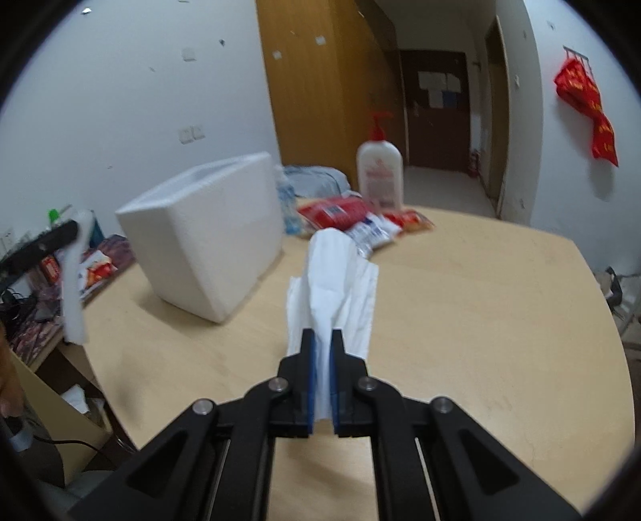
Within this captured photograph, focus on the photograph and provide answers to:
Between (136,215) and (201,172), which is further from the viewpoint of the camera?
(201,172)

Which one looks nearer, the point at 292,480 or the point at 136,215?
the point at 292,480

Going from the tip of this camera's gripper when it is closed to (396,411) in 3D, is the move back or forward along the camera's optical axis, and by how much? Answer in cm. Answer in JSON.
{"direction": "back", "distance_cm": 7.0}

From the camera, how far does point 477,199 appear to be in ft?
7.732

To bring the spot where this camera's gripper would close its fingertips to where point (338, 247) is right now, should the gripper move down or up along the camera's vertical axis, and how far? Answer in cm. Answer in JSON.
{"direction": "up", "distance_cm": 5.2}

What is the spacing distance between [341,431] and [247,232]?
0.274 metres

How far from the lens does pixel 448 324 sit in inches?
9.38

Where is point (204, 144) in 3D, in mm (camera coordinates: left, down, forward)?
(684, -753, 1179)

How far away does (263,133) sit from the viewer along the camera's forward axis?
5.154 ft

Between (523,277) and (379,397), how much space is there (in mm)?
346

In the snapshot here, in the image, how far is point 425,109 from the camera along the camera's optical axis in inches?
115.78

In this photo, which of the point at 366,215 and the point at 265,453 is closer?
the point at 265,453

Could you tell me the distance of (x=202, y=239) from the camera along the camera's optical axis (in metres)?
0.233

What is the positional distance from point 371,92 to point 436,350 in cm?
233.1

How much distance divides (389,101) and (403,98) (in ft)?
3.592

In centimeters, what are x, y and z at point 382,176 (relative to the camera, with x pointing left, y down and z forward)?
(-11.0, -17.2, 40.7)

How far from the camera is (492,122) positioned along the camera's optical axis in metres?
1.867

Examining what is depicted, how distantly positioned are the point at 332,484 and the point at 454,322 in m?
0.203

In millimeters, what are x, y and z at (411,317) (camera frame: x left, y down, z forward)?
(-100, 49, 256)

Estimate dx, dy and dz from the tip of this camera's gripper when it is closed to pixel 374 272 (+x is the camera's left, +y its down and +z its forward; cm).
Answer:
(-3.5, -3.7, 3.3)

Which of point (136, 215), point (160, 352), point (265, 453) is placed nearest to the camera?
point (265, 453)

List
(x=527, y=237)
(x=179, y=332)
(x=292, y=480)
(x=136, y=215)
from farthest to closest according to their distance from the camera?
1. (x=527, y=237)
2. (x=179, y=332)
3. (x=136, y=215)
4. (x=292, y=480)

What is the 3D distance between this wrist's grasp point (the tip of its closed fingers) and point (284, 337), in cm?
14.0

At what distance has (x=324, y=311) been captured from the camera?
0.121 metres

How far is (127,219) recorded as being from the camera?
0.789ft

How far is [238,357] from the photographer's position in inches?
9.55

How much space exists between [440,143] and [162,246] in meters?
4.113
